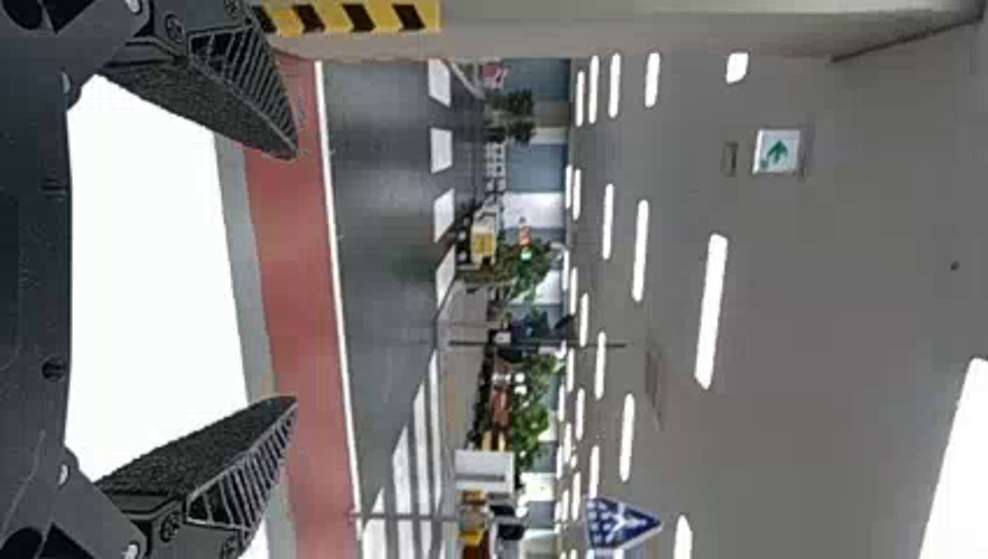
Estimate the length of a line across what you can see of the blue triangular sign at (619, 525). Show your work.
Actual size ≈ 46.2 cm
Endpoints: (588, 525), (660, 525)
Apparent size = 660 - 588 = 72 px
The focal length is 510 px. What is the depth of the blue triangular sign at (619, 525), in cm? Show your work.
Distance = focal length · actual size / apparent size = 510 · 46.2 / 72 = 327.2 cm
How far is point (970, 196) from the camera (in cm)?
177.2
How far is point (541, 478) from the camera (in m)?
14.24
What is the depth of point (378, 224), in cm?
402.6
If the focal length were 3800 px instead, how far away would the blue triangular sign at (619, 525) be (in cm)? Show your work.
Distance = focal length · actual size / apparent size = 3800 · 46.2 / 72 = 2438.3 cm
